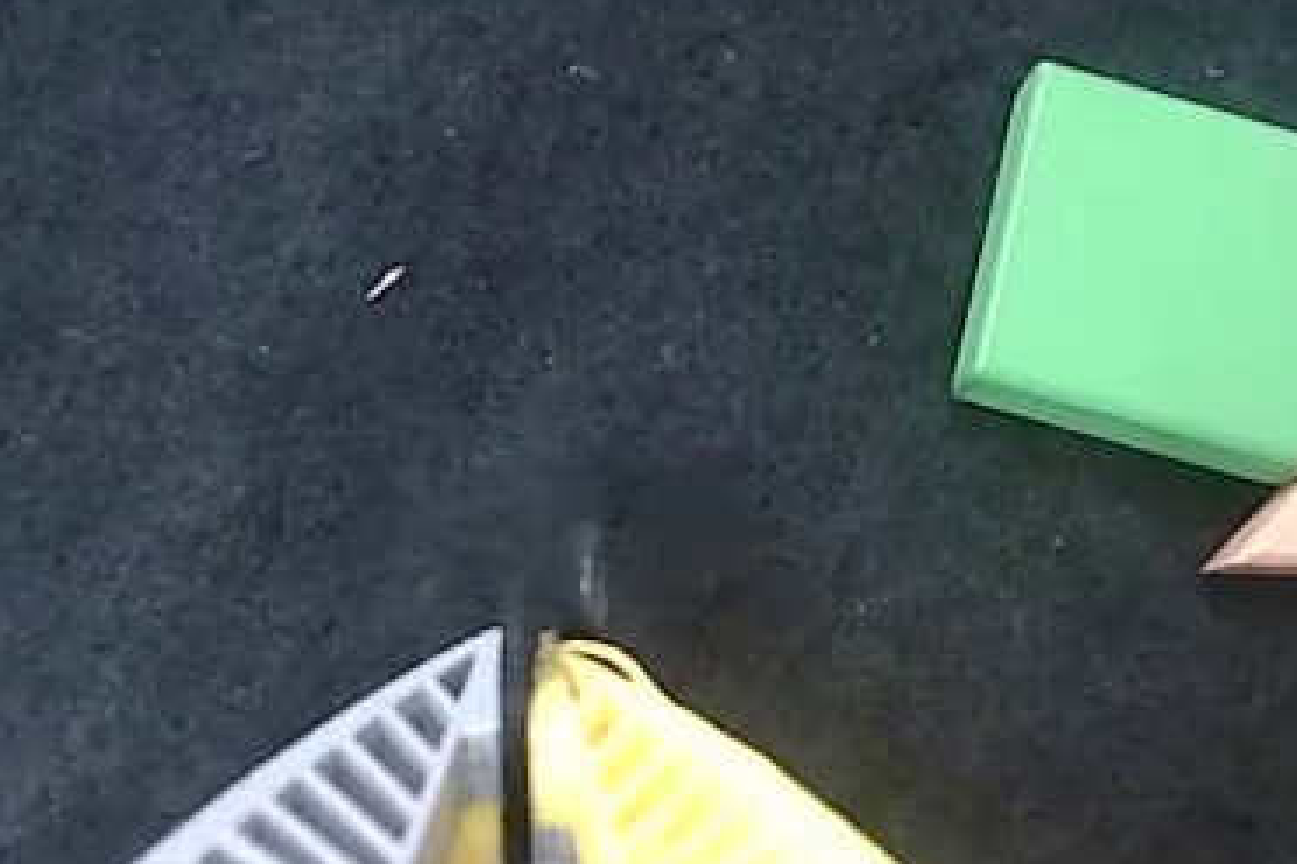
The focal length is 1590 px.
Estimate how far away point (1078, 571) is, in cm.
15.7
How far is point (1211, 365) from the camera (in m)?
0.153
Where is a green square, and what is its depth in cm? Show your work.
Position in the image: (1169, 239)
Endpoints: (1122, 443), (1211, 109)
Size in pixels = √((1211 − 1122)² + (443 − 109)²) = 346 px
Actual size ≈ 3.5 cm
Distance = focal length × actual size / size in pixels = 1590 × 3.5 / 346 = 16.1 cm
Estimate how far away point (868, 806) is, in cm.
15.1
